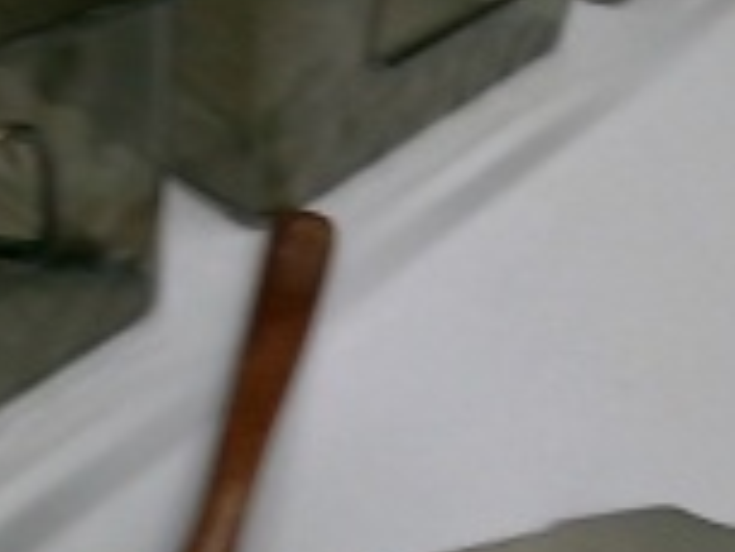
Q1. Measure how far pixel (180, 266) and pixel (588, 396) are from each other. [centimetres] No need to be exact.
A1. Estimated: 10 centimetres.

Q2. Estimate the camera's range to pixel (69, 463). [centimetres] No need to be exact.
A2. I'd say 20 centimetres.

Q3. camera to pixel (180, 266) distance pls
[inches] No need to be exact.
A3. 10 inches or so.

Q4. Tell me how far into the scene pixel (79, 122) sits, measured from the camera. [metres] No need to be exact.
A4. That's 0.18 metres.

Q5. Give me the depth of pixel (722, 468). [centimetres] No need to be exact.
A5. It's roughly 22 centimetres from the lens.

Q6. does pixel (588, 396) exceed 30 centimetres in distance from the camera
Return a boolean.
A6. false

